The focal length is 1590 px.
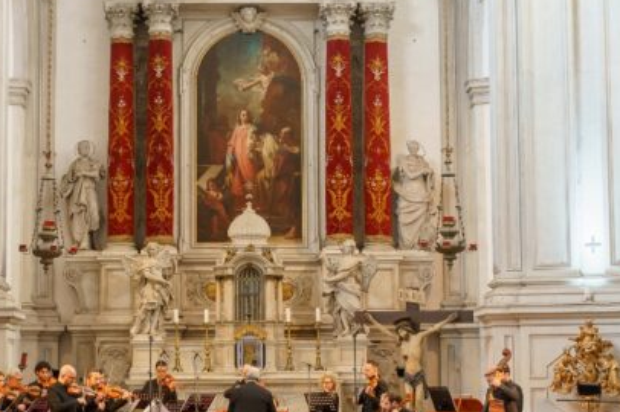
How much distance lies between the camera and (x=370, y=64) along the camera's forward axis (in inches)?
1092

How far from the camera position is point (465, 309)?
86.3 ft

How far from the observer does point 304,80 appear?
2825cm

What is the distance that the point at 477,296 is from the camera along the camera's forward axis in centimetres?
2742

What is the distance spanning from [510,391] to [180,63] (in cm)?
1164

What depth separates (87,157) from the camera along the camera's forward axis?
27.5 m

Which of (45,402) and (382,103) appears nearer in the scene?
(45,402)

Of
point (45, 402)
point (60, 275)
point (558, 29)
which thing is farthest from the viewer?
point (60, 275)

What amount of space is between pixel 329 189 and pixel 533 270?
19.0ft

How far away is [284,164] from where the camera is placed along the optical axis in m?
28.0

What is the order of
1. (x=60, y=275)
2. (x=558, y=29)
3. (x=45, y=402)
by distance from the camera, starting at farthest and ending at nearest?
(x=60, y=275)
(x=558, y=29)
(x=45, y=402)

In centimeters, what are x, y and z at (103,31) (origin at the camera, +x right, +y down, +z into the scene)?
(-367, -310, 2812)

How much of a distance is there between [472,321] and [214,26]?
6.97 m

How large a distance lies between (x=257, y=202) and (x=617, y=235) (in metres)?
7.64

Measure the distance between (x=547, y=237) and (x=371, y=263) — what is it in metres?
4.63

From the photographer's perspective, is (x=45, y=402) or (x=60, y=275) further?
(x=60, y=275)

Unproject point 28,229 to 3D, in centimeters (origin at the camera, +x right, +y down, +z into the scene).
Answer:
(-486, 41, 2728)

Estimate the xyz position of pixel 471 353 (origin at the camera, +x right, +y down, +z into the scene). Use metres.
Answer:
(2.71, 2.48, 26.94)

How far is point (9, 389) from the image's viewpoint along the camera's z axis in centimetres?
1799

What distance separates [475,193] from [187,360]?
231 inches

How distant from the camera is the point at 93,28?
2810 cm

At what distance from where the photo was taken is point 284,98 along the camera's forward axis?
1113 inches

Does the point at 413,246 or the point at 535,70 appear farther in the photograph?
the point at 413,246
